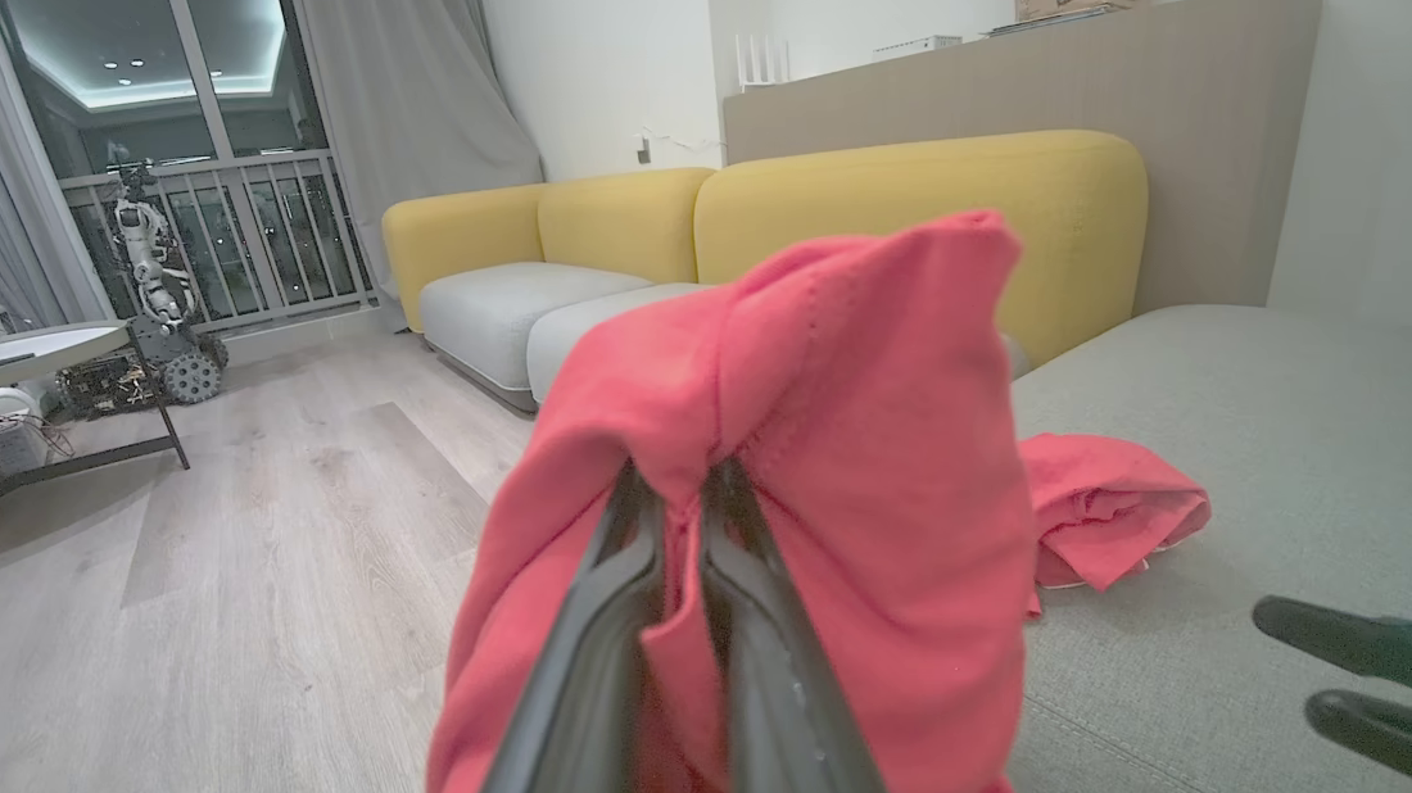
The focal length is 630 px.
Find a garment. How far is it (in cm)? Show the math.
Position in the image: (1122, 506)
Edge pixels: (1115, 439), (1115, 580)
Span in pixels = 580 - 439 = 141 px
Actual span ~ 10.2 cm
Depth = focal length * actual span / span in pixels = 630 * 10.2 / 141 = 45.6 cm
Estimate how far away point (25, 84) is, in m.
2.53
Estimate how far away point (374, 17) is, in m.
3.06
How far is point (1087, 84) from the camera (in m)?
1.23
